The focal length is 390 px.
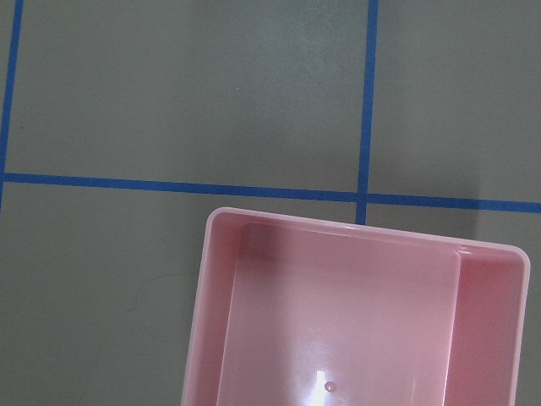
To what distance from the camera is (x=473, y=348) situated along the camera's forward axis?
1.135 feet

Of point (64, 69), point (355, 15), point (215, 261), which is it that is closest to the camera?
point (215, 261)

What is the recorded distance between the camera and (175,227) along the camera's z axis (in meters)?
0.422

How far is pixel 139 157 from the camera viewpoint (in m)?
0.430

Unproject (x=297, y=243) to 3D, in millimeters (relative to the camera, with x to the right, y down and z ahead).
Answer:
(27, 43, 405)

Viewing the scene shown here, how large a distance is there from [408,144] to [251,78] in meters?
0.180

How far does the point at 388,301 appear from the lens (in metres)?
0.393

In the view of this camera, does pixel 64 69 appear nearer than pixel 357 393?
No

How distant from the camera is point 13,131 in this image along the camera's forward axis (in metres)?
0.447

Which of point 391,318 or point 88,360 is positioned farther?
point 88,360

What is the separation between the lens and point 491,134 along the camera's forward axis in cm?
39.4

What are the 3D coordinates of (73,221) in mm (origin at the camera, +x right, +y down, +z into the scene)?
(-221, 22, 434)

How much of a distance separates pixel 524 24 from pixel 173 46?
36.8 centimetres

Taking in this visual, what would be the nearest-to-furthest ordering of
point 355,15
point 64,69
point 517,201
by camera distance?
point 517,201, point 355,15, point 64,69

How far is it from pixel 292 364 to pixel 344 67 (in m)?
0.313

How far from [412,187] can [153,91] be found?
29.7 cm

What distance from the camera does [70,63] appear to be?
0.443 meters

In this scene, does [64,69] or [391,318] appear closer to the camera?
[391,318]

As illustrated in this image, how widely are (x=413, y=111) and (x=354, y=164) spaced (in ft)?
0.267

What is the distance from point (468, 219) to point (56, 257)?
17.39 inches

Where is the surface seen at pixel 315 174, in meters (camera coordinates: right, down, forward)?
(0.046, -0.028, 0.410)

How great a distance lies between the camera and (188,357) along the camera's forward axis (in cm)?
30.8

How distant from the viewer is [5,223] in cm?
44.2
